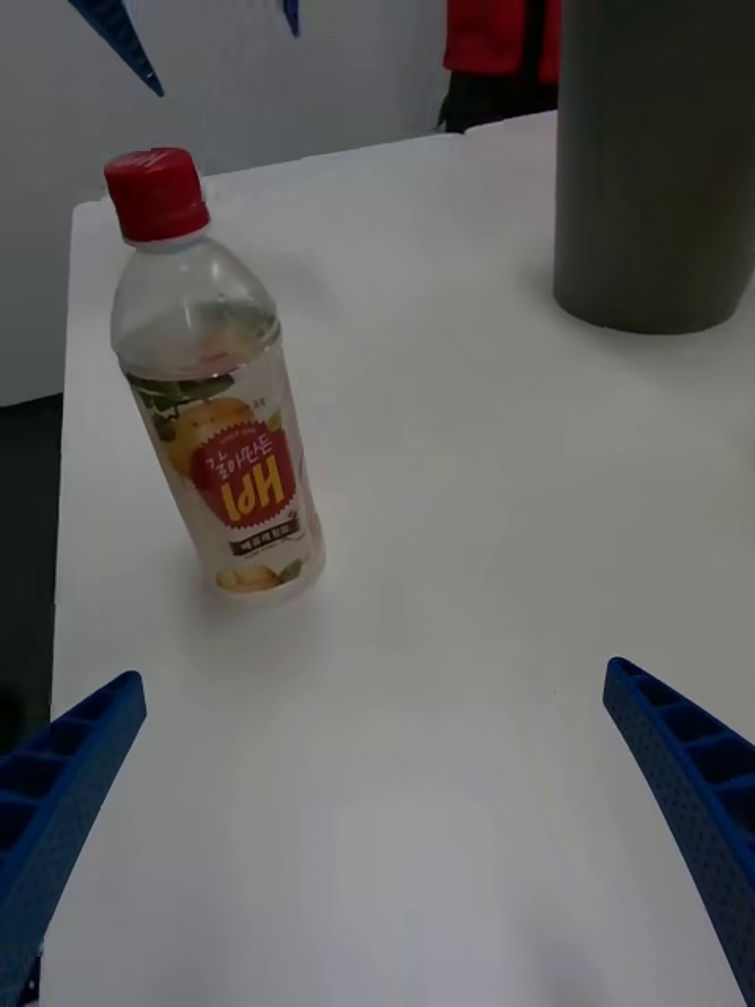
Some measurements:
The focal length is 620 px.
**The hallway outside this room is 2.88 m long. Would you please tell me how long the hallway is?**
The hallway is 2.88 m long.

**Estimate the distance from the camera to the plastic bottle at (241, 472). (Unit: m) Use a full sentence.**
The distance from the camera to the plastic bottle at (241, 472) is 0.265 m.

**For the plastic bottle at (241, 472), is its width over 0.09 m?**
Nope

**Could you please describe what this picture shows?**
A clear plastic drink bottle with a red cap and a fruit label stands on a white table near a dark grey container, with blue gripper fingers at the edges of the view.

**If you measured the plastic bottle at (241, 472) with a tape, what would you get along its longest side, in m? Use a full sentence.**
The object referred to as the plastic bottle at (241, 472) is roughly 0.197 m long.

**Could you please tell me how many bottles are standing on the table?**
There is one bottle on the table.

